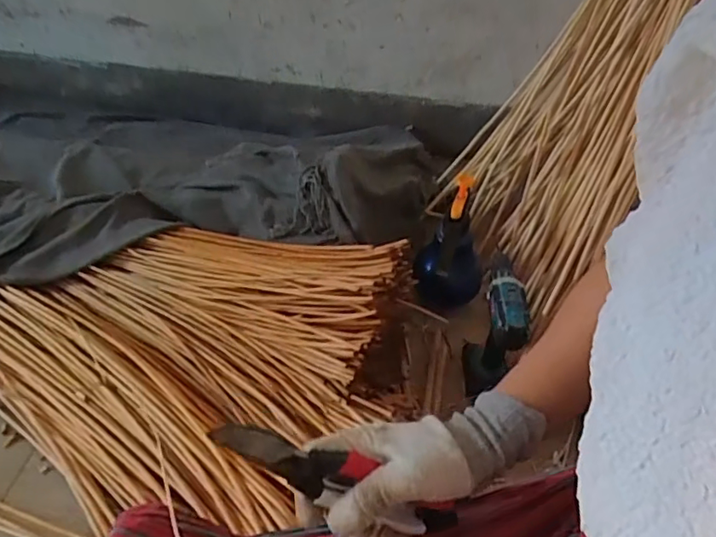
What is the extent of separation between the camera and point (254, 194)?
40.72 inches

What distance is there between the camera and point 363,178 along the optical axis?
3.642 feet

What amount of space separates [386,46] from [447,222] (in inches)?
19.32

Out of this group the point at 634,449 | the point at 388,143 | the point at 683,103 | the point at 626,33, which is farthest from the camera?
the point at 388,143

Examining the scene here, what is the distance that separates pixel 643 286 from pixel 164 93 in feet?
4.645

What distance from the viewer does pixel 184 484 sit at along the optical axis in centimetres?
75.9

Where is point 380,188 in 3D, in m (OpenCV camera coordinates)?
(0.046, -0.164, 1.119)

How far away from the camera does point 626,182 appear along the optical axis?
1.008 metres

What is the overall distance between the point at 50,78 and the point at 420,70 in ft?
3.193

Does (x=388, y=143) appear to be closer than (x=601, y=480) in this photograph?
No

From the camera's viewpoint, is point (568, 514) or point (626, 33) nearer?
point (568, 514)

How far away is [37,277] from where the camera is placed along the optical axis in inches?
37.84

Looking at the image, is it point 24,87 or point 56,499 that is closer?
point 56,499

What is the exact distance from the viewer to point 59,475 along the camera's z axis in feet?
2.682

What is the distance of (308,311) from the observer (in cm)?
86.2

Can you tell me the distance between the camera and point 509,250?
1.163 meters

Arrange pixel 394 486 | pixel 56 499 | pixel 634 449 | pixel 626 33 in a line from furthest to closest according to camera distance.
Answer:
1. pixel 626 33
2. pixel 56 499
3. pixel 394 486
4. pixel 634 449

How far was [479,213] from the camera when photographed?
121.6 centimetres

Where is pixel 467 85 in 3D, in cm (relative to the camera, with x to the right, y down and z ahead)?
(25.9, -43.4, 128.4)

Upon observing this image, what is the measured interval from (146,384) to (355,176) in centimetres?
54.8

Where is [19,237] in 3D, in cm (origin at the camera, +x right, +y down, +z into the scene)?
(-61.4, -5.7, 98.7)

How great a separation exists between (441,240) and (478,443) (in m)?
0.643

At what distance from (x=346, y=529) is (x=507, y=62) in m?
1.141
